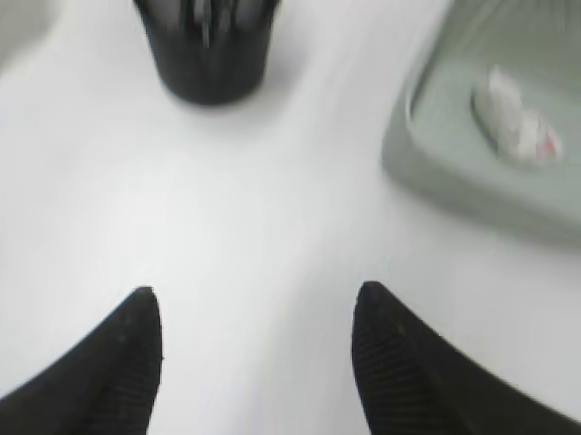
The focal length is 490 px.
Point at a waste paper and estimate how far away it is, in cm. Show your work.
Position in the image: (513, 122)
Edges: (478, 83), (543, 163)
Span in the image = sqrt((543 - 478)^2 + (163 - 83)^2) = 103 px
True span ≈ 7.1 cm
Depth = focal length * true span / span in the image = 490 * 7.1 / 103 = 33.8 cm
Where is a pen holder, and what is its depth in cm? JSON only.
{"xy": [208, 45], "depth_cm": 26.6}
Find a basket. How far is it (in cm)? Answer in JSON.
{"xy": [443, 169], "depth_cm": 25.9}
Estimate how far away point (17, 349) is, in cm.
30.2
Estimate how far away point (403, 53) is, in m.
0.351
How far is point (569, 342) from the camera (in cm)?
32.6
